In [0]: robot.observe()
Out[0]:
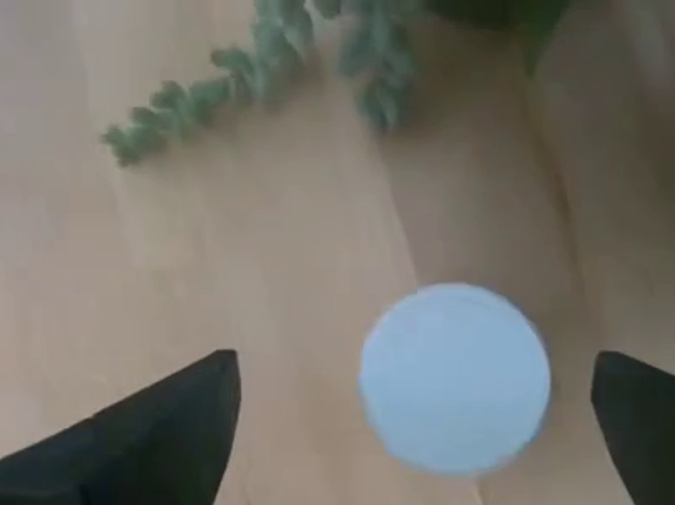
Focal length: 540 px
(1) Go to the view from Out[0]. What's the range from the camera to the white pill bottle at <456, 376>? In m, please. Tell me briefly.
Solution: Measured from the camera, the white pill bottle at <456, 376> is 0.088 m away.
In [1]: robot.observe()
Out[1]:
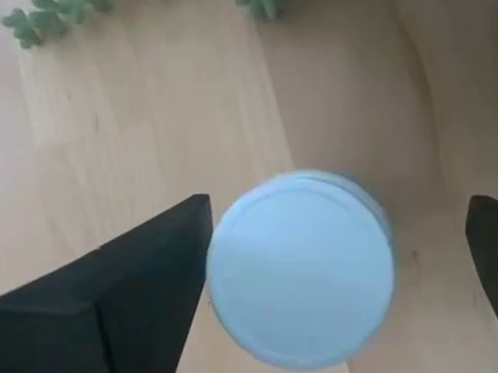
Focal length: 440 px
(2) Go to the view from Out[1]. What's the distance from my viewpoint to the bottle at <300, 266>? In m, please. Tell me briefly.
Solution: The bottle at <300, 266> sits 0.067 m from the camera.
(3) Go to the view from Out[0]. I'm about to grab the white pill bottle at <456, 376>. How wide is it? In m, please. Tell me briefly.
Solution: Side to side, the width of the white pill bottle at <456, 376> is about 0.031 m.
